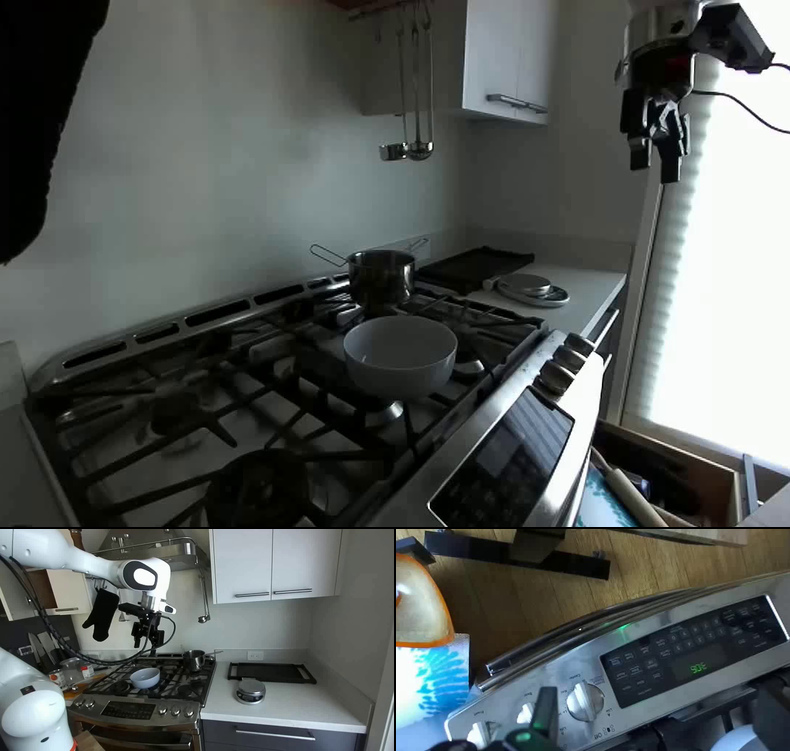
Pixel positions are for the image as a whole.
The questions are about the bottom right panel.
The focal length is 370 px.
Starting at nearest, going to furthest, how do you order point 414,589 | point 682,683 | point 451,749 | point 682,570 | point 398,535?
1. point 451,749
2. point 682,683
3. point 414,589
4. point 398,535
5. point 682,570

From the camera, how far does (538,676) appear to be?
46.1cm

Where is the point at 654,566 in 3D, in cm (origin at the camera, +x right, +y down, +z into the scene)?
(22.4, -26.7, 136.2)

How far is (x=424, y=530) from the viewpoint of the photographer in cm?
114.3

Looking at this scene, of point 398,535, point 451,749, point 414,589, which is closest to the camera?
point 451,749

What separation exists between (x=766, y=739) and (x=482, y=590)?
1165mm

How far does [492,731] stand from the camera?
429 millimetres

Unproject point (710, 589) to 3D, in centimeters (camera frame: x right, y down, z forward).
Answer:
(18.4, -7.7, 58.4)

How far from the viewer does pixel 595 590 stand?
1.31m

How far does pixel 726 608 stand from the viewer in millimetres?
553

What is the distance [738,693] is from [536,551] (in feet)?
2.53

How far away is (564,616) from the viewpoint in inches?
50.62

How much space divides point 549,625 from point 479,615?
236 millimetres

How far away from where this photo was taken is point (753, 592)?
0.56m

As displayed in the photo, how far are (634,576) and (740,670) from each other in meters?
0.86

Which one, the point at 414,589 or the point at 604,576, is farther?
the point at 604,576

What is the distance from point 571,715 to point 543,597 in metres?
0.85

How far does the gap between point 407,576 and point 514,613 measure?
1.396 ft

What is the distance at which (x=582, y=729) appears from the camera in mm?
465

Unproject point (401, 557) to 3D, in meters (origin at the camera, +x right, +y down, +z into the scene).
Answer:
(-0.429, -0.183, 0.827)

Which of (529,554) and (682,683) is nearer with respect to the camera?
(682,683)

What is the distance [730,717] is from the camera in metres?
0.52

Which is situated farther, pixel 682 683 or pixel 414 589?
pixel 414 589
